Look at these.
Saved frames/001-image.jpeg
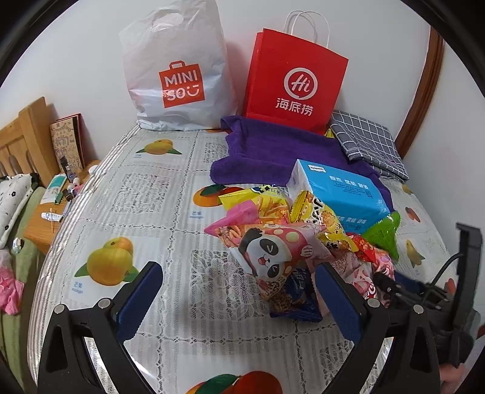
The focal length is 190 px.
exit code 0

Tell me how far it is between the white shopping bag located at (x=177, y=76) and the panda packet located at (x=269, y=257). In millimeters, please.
380 millimetres
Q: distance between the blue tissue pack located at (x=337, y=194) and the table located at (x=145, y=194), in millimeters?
257 millimetres
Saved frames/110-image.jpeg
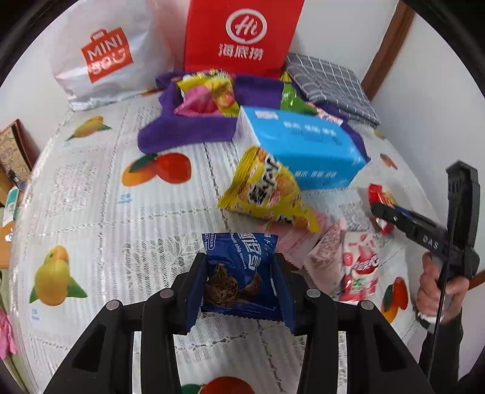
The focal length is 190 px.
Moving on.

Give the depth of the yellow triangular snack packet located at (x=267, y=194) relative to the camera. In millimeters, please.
152 millimetres
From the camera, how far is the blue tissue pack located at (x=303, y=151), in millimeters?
167 millimetres
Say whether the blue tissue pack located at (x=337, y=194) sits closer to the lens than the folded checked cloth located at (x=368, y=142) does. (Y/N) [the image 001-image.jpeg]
Y
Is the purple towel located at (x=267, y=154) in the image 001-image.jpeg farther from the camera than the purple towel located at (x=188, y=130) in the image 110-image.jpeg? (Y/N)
Y
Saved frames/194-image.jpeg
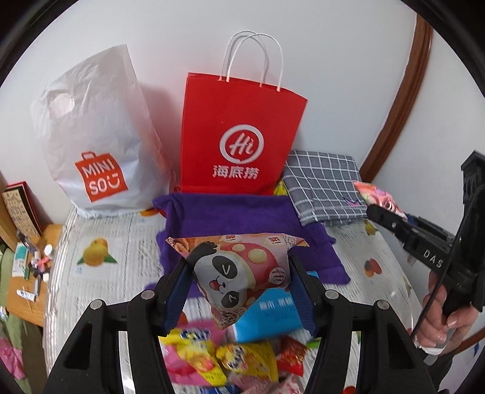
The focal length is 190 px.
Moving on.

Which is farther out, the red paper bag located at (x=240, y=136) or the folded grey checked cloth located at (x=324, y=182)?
the folded grey checked cloth
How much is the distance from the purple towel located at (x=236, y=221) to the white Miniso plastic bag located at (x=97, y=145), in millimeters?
310 millimetres
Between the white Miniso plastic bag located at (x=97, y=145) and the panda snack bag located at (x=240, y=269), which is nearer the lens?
the panda snack bag
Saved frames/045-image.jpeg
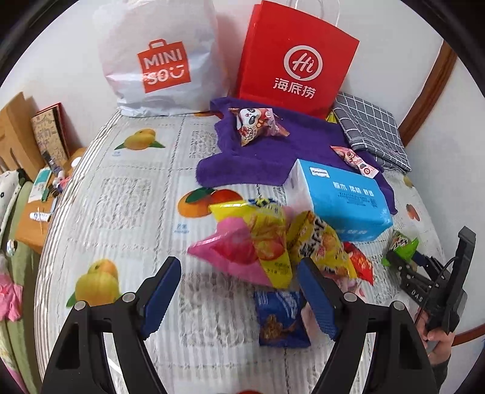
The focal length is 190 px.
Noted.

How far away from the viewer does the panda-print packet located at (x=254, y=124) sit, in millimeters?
280 millimetres
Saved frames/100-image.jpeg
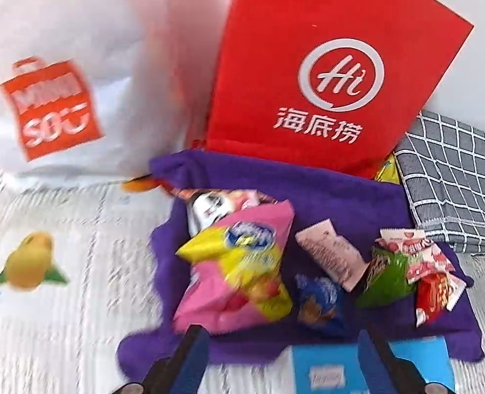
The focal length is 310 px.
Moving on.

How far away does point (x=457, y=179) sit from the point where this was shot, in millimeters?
386 millimetres
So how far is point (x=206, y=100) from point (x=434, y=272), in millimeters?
355 millimetres
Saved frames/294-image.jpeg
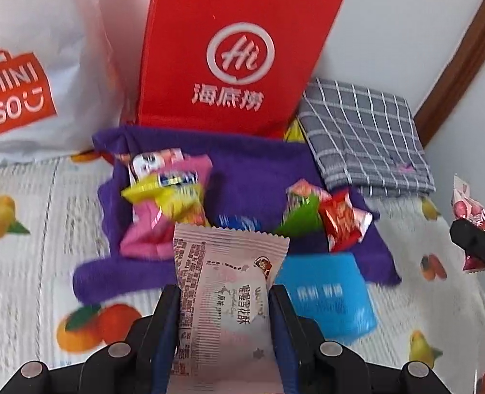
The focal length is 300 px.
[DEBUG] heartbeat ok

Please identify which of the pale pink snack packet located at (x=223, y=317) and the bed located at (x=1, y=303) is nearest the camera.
the pale pink snack packet
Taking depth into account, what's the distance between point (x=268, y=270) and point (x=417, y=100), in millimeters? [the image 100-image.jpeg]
249 millimetres
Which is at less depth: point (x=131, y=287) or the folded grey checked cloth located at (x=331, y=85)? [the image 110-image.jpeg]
point (x=131, y=287)
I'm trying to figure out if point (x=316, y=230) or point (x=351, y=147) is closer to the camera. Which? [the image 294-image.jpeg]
point (x=316, y=230)
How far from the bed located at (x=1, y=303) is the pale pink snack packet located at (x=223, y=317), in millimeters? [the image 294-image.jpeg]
242 millimetres
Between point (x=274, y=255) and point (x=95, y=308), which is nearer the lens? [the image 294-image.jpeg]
point (x=274, y=255)
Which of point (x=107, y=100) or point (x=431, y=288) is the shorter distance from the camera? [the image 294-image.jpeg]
point (x=107, y=100)
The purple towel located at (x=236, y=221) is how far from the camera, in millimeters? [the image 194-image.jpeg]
400 millimetres
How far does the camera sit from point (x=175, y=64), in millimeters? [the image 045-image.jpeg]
239 millimetres
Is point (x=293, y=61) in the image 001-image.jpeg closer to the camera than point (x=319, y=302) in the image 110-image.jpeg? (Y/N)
N
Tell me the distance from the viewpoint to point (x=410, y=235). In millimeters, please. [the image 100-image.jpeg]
309 millimetres
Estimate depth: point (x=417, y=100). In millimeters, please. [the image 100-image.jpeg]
285 millimetres
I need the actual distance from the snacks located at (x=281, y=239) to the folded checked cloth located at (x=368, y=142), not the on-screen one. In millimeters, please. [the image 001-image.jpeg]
553 millimetres
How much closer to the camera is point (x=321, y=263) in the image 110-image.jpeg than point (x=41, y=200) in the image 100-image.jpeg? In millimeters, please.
152 millimetres
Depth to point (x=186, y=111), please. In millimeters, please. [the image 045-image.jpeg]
337 millimetres
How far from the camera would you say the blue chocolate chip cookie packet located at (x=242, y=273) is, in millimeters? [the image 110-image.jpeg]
104 millimetres
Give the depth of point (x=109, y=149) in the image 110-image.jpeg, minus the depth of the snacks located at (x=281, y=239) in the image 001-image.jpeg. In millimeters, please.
61 millimetres
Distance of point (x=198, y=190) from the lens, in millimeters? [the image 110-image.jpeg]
188 millimetres
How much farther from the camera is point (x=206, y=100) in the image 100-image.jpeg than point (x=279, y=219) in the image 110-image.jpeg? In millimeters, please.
251 millimetres
